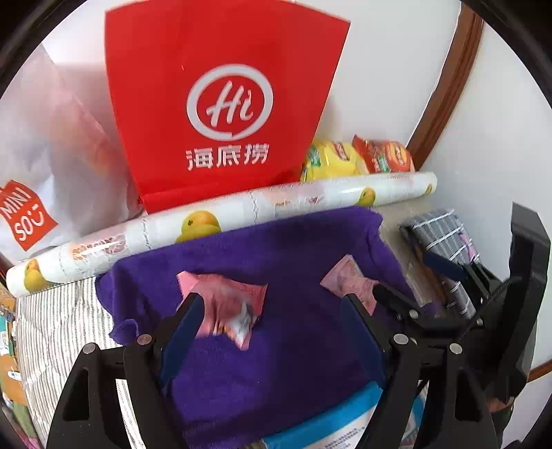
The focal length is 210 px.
1. Which one is closer up, the spot at (394, 276) or the spot at (265, 92)?
The spot at (265, 92), it seems.
2. How far is it from the spot at (140, 151) over to the spot at (109, 319)?
Around 19.1 cm.
3. Out of the spot at (367, 210) and the spot at (375, 302), which is closer in?
It looks like the spot at (375, 302) is nearer.
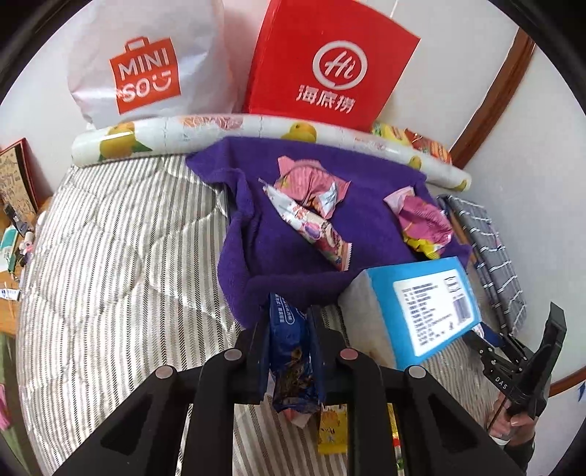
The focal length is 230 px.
4. Which one is closer up, the spot at (351, 155) or the spot at (284, 87)?
The spot at (284, 87), it seems.
5. How far is it from the spot at (457, 331) over to the spot at (351, 155)?
Around 28.5 cm.
6. Out of the spot at (457, 331) and the spot at (396, 98), which is closer in?
It looks like the spot at (457, 331) is nearer.
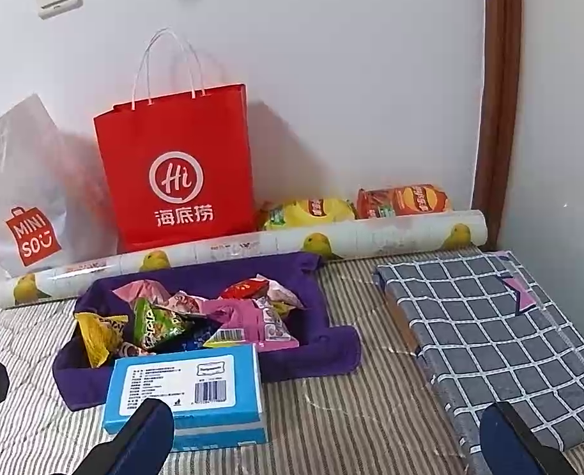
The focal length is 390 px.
7. Which one is closer up, the spot at (361, 458) or the spot at (311, 167)?
The spot at (361, 458), it seems.
8. How far is it from the spot at (342, 84) over to the spot at (311, 167)?
Around 16.9 cm.
9. Out of the spot at (435, 445) and the spot at (10, 396), which is closer in?
It looks like the spot at (435, 445) is nearer.
